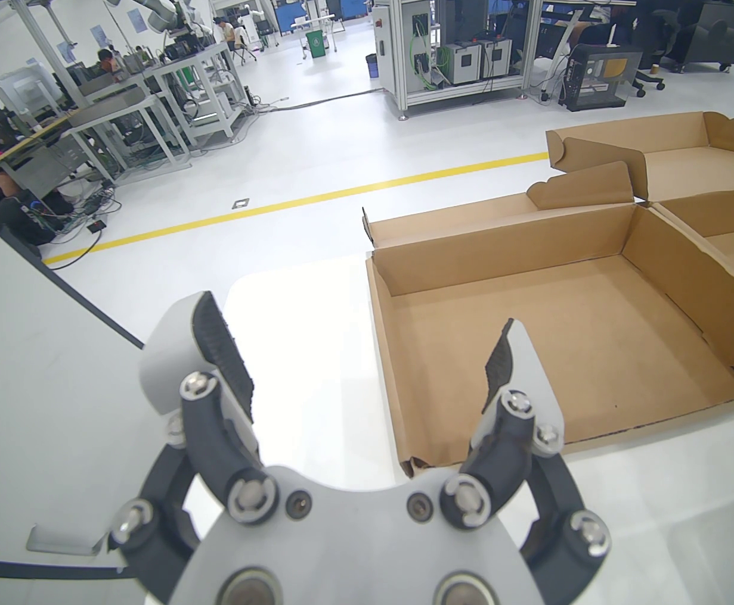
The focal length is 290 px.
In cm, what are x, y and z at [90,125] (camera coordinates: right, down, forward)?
(-237.1, -152.7, 216.3)

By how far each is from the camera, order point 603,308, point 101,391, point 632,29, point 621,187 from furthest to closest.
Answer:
1. point 632,29
2. point 101,391
3. point 621,187
4. point 603,308

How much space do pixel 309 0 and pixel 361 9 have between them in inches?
38.11

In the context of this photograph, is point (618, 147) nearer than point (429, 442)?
No

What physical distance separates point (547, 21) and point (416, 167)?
192.3 centimetres

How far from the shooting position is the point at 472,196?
1.616 m

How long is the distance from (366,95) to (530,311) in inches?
140.12

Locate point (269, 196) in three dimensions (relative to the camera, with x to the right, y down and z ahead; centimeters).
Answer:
(-67.1, -73.1, 192.9)

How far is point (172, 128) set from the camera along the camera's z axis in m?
2.448

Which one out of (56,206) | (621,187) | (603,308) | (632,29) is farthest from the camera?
(56,206)

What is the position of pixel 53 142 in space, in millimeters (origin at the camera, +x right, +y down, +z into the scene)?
(-2905, -1499, 2263)

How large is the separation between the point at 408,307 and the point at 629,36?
3.300 m

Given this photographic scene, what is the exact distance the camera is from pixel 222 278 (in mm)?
1438

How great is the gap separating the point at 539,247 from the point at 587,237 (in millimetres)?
58

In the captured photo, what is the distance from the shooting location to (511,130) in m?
2.079

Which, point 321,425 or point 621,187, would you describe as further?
point 621,187

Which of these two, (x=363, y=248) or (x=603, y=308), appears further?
(x=363, y=248)

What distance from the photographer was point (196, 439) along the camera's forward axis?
6.8cm

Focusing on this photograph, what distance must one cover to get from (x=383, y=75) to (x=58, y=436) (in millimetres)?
3206

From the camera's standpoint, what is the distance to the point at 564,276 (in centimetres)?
34.4

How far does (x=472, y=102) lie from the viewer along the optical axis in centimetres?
253.2

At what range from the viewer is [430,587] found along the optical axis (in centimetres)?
4.8

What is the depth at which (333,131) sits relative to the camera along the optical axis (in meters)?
2.518
